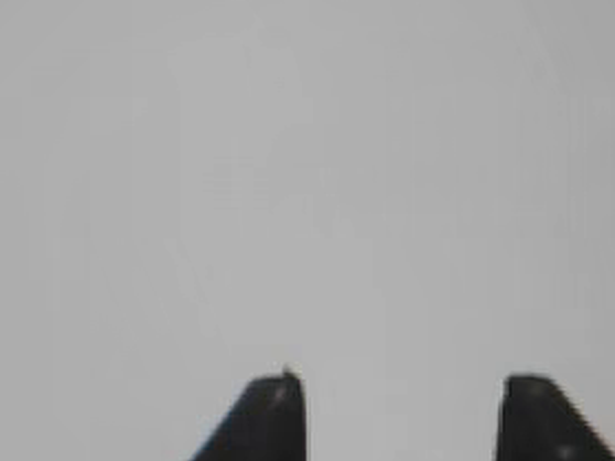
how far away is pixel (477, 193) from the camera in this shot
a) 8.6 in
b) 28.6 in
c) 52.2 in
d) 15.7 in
d)
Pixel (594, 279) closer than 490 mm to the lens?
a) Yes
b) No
a)
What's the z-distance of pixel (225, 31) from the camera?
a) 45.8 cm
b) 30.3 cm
a)
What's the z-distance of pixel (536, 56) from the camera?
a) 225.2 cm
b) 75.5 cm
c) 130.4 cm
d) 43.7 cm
d)
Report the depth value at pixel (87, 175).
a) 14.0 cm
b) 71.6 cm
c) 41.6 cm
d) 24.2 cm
c)
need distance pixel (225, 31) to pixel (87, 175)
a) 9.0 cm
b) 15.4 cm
a)
